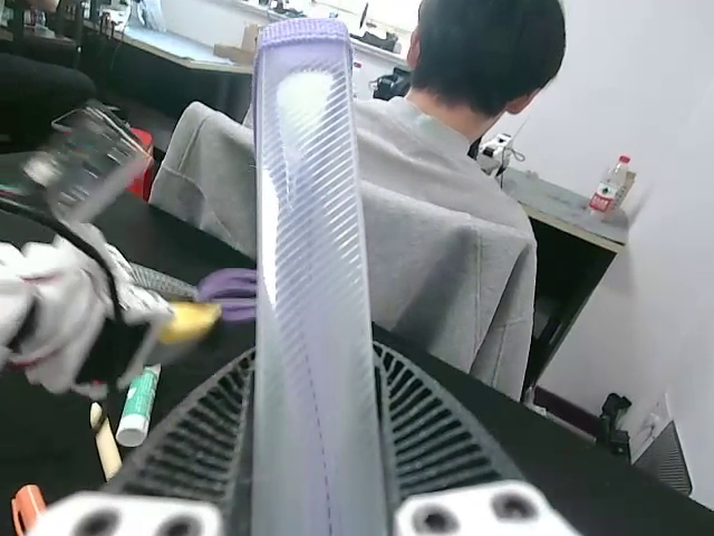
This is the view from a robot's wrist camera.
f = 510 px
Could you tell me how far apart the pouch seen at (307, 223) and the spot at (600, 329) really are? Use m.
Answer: Around 1.958m.
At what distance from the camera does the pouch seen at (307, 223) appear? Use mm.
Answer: Looks like 120mm.
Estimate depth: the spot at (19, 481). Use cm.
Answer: That's 31.1cm.
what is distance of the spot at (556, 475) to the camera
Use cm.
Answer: Estimated at 44.7cm.
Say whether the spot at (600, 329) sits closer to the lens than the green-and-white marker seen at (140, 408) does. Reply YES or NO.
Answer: NO
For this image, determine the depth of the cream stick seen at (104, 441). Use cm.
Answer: The camera is 34.6cm from the cream stick seen at (104, 441).
